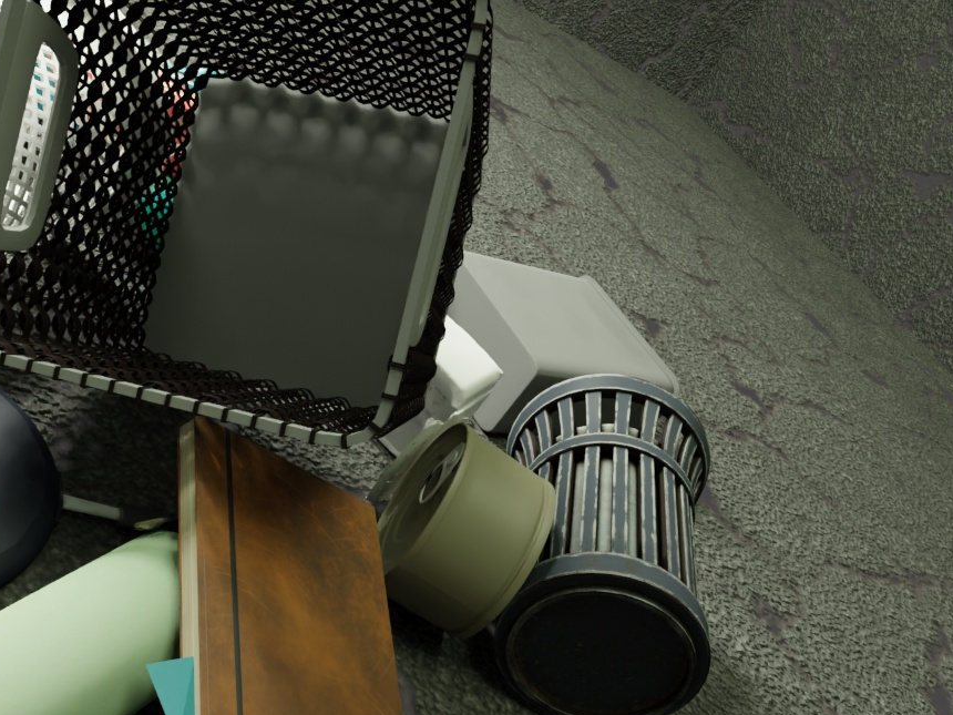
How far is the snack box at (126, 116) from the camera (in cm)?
90.1
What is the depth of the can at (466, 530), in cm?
68.6
